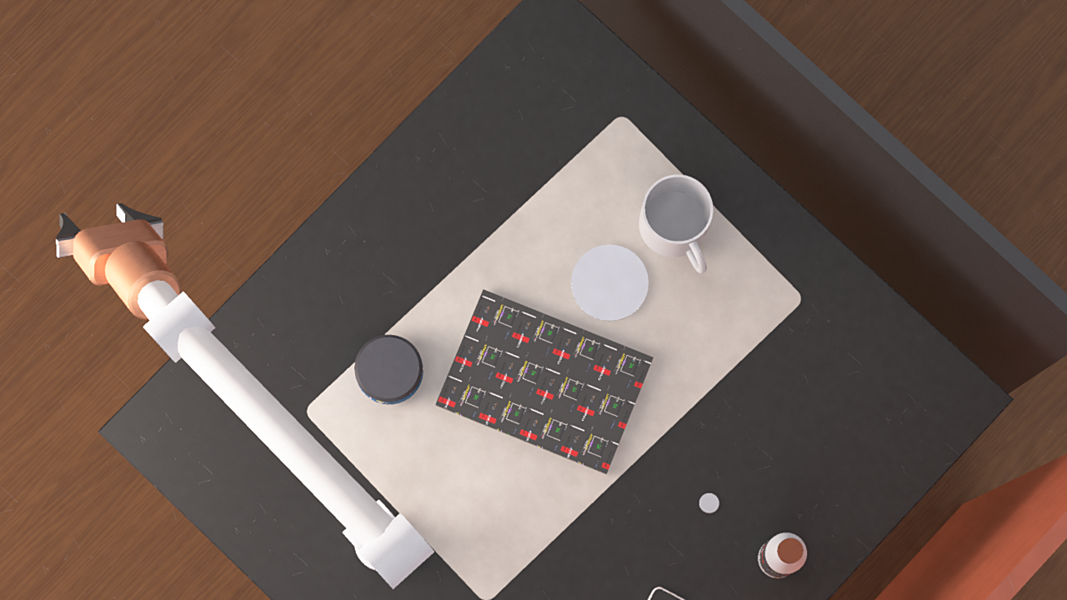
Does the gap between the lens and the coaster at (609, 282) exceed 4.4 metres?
no
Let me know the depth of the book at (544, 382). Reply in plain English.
By my estimate, the book at (544, 382) is 3.20 metres from the camera.
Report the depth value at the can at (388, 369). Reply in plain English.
Along the camera's viewing axis, the can at (388, 369) is 3.18 metres out.
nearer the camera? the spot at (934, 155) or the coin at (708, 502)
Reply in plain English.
Of the spot at (934, 155) and the coin at (708, 502), the lower depth value goes to the coin at (708, 502).
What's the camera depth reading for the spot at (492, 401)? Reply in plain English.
From where the picture was taken, the spot at (492, 401) is about 3.20 metres away.
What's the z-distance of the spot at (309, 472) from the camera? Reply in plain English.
The z-distance from the camera to the spot at (309, 472) is 2.64 metres.
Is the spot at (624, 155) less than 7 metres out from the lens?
yes
